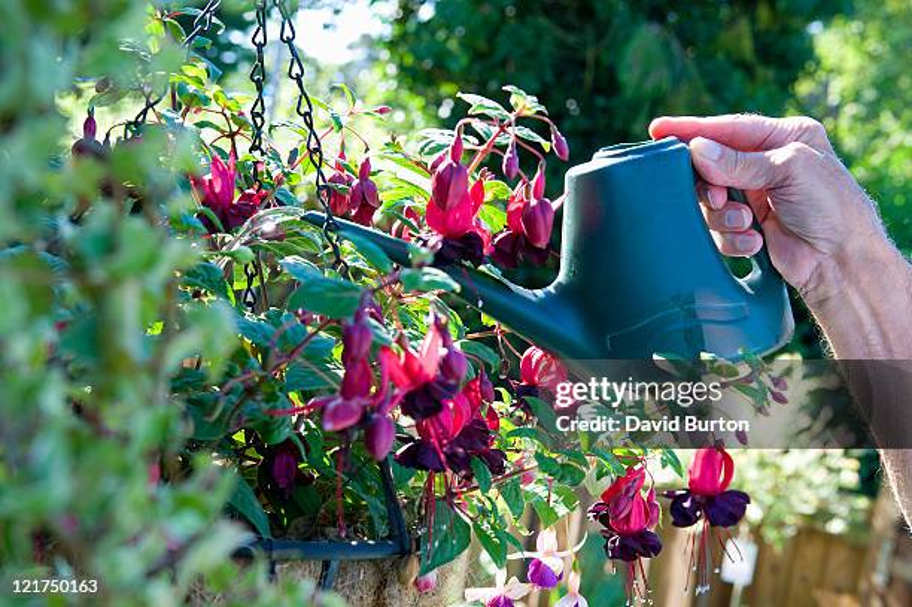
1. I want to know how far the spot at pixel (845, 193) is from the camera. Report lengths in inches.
58.2 inches
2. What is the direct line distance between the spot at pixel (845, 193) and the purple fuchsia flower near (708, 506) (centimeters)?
38.9 centimeters
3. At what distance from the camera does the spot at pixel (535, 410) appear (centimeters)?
122.6 centimeters
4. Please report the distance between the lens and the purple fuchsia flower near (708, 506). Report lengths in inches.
47.9 inches
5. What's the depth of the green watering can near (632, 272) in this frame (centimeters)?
119.9 centimeters
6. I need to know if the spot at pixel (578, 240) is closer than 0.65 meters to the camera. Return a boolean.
false
